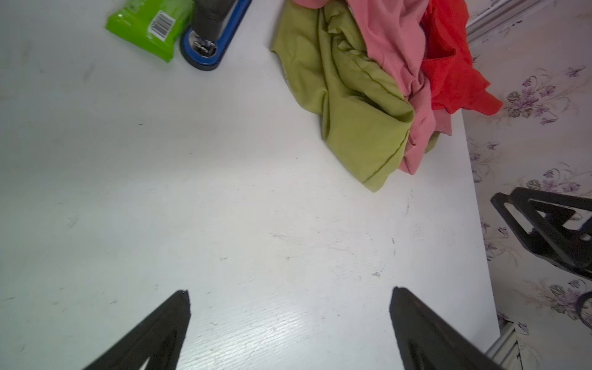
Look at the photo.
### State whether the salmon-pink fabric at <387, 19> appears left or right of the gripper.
Right for the salmon-pink fabric at <387, 19>.

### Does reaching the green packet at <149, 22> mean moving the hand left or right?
Left.

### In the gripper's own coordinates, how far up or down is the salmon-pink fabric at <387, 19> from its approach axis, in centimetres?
Go 13.9 centimetres up.

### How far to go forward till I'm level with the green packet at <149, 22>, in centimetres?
Close to 17.7 centimetres.

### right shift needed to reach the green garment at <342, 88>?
Yes.

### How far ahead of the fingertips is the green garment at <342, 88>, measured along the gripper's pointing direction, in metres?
Around 0.235 metres to go.

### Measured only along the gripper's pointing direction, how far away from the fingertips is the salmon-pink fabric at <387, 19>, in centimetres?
Approximately 23.8 centimetres.

